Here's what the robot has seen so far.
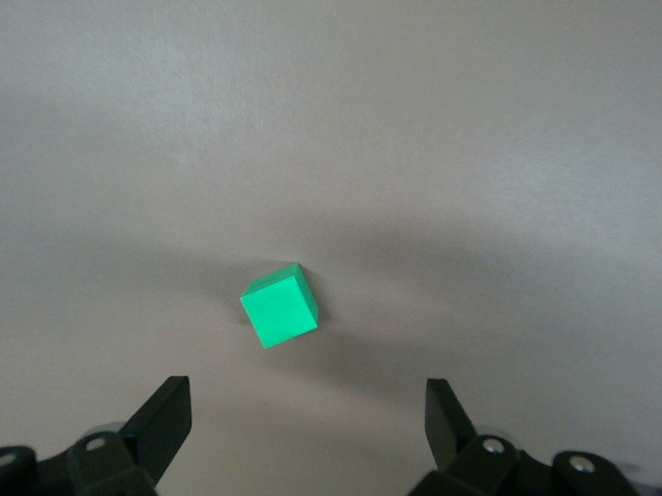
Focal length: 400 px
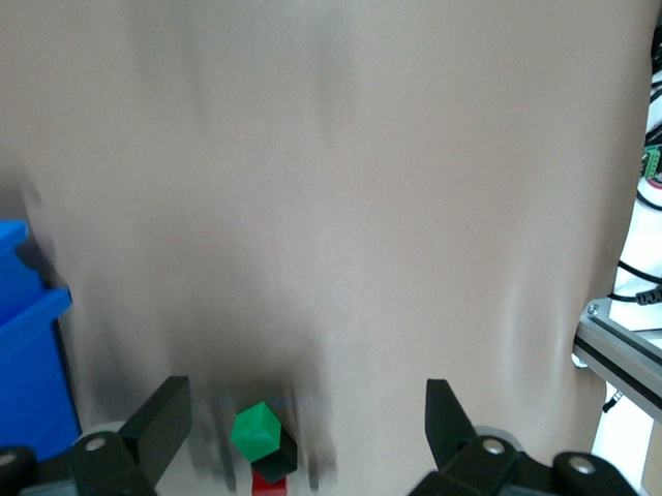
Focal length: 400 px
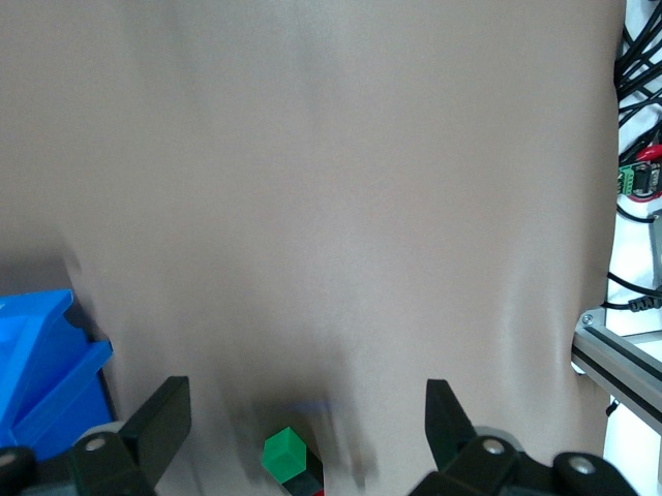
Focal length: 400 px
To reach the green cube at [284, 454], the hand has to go left.
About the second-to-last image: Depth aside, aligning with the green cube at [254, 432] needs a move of 6.6 centimetres to the left and 12.9 centimetres down.
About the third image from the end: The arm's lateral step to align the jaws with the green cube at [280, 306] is 1.9 centimetres to the left.
